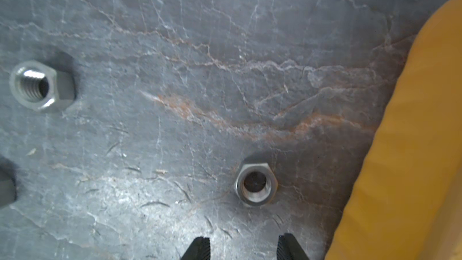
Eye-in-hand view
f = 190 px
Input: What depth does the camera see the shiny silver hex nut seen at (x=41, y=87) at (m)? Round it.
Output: It's 0.11 meters away.
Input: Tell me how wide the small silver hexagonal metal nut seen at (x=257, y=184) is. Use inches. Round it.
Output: Just about 1 inch.
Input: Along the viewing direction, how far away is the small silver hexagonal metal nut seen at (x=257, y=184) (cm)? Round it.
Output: Roughly 12 centimeters from the viewpoint.
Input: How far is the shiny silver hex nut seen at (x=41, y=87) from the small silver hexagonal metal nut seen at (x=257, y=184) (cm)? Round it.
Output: Approximately 14 centimeters.
